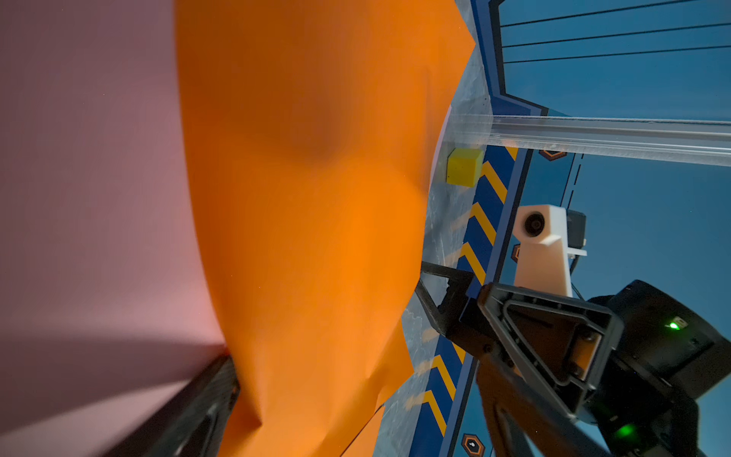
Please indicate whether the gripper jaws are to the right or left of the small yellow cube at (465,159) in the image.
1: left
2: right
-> 1
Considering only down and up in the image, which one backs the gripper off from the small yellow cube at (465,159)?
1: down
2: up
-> 1
